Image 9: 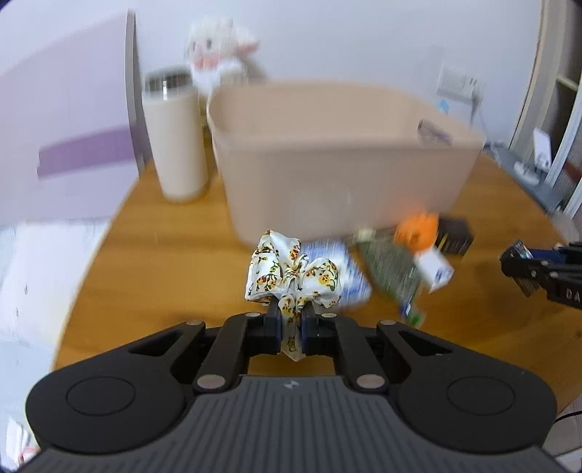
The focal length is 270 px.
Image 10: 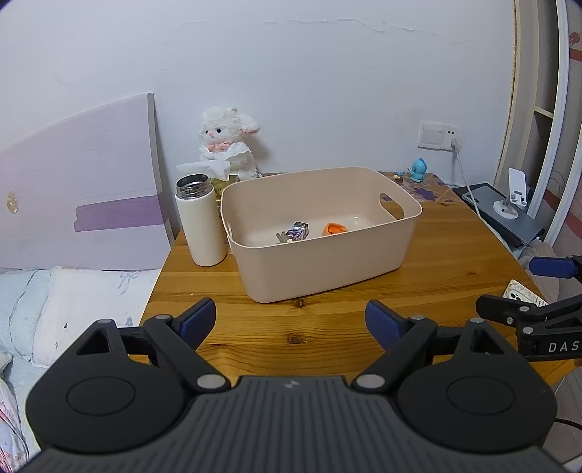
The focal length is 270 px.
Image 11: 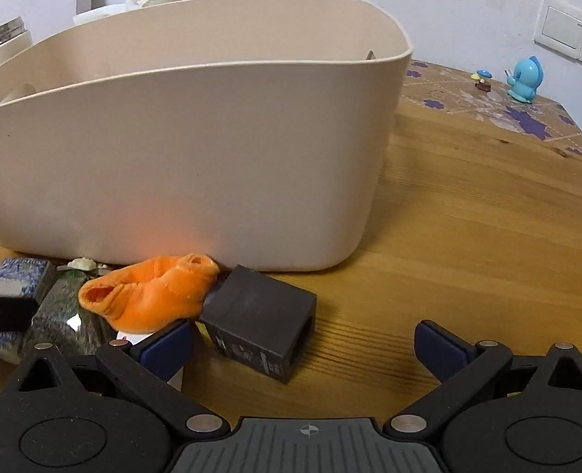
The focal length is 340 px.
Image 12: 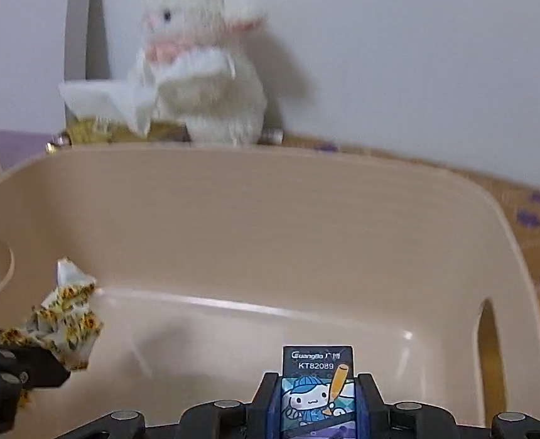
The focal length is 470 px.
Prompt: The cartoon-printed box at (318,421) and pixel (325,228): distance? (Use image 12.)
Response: Straight line: 6.7 inches.

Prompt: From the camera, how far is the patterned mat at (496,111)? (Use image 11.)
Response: It's 13.3 inches away.

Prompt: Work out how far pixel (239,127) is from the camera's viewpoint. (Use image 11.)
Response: 4.2 inches, roughly.

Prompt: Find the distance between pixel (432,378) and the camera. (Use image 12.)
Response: About 9.8 inches from the camera.

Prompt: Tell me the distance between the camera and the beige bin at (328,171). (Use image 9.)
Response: Its depth is about 7.5 inches.

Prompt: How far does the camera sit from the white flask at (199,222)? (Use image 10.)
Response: Estimated at 15.6 inches.

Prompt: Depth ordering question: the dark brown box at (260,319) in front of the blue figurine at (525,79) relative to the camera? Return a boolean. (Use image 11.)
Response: true

